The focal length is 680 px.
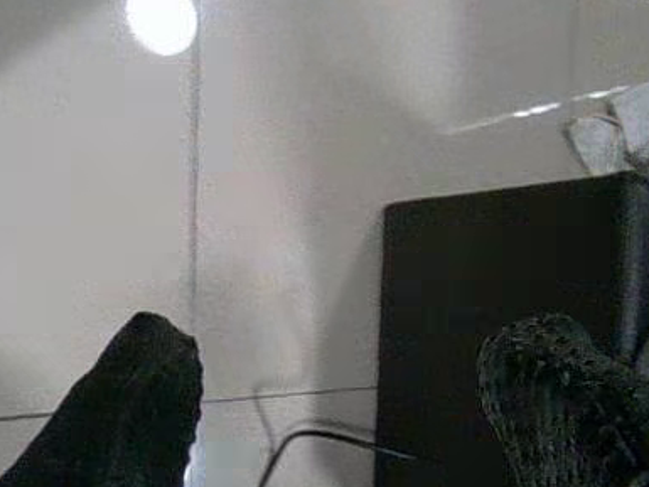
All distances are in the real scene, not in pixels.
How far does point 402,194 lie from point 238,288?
25.6 cm

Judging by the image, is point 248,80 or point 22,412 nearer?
point 22,412

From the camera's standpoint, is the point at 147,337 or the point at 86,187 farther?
the point at 86,187

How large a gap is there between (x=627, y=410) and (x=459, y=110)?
0.879 m

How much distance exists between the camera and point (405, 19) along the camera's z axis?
87.9 centimetres

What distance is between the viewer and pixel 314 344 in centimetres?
79.0

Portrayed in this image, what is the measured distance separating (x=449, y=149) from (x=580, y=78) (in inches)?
10.55

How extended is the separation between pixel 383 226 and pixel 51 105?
0.411 metres

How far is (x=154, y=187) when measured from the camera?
695 mm

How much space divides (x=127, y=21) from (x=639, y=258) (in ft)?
1.728

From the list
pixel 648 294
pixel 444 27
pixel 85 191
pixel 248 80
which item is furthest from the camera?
pixel 444 27

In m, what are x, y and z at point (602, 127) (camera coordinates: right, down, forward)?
(0.414, -0.171, 1.051)

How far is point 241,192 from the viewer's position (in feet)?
2.455

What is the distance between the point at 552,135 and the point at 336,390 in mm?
493

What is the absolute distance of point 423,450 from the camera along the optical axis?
0.763 m

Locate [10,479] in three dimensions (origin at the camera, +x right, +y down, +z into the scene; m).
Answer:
(-0.032, 0.024, 0.065)

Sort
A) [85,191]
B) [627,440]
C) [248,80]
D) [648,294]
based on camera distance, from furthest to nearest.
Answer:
[248,80]
[85,191]
[648,294]
[627,440]

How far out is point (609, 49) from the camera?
1.057 metres

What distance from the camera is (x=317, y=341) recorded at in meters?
0.793

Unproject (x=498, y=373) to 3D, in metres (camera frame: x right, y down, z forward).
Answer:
(0.025, 0.019, 0.099)

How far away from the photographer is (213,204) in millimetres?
729

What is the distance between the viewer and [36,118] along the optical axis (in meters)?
0.635

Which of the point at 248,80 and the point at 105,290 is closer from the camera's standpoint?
the point at 105,290
